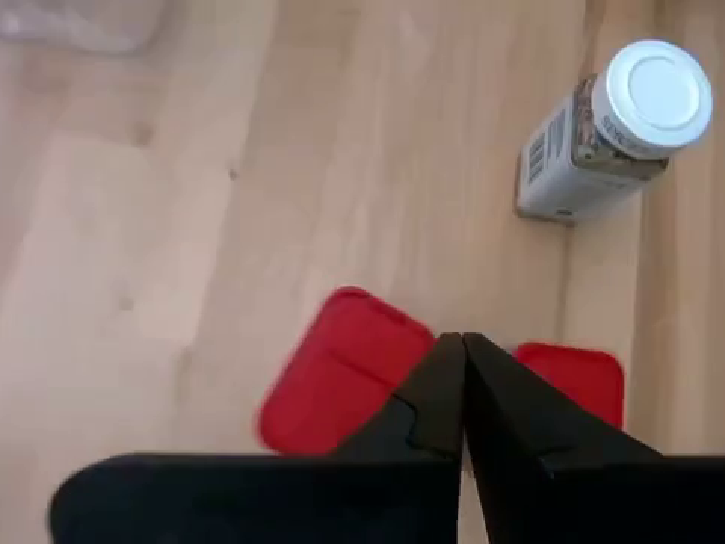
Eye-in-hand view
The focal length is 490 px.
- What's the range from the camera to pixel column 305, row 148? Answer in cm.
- 27.8 cm.
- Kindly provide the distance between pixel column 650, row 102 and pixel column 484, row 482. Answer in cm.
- 16.1 cm.
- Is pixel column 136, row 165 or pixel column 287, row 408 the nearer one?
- Pixel column 287, row 408.
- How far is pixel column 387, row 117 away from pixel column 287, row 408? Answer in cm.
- 18.1 cm.
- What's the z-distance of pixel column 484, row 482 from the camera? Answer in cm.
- 8.4 cm.
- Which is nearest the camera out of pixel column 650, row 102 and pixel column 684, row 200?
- Pixel column 650, row 102.
